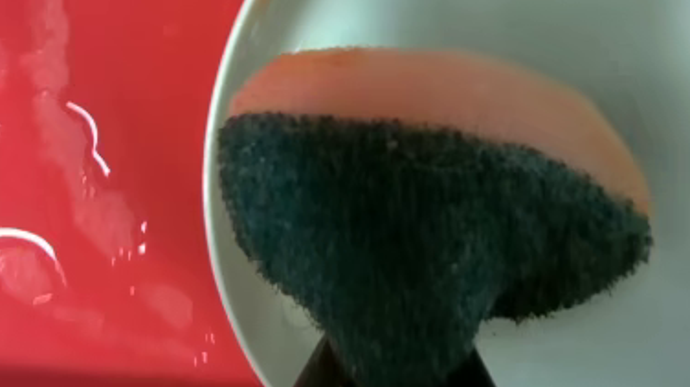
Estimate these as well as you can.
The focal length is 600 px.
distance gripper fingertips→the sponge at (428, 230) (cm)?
3.4 cm
